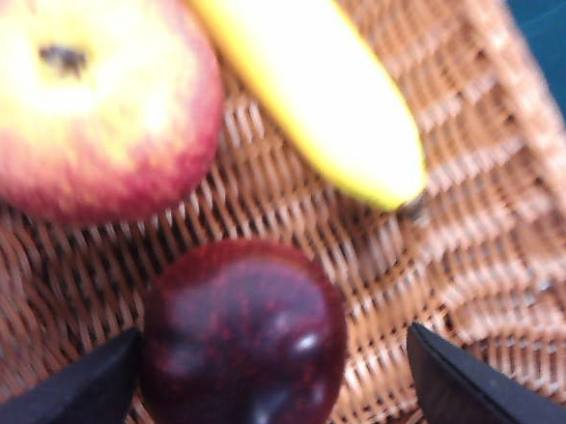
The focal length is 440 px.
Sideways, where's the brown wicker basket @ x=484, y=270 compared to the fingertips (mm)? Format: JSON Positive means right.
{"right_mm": 71}
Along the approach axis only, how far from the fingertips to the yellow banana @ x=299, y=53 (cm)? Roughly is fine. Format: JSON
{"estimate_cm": 4}
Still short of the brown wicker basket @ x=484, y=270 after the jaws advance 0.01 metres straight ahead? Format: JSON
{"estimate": true}
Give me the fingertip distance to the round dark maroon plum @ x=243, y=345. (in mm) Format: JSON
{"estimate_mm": 24}
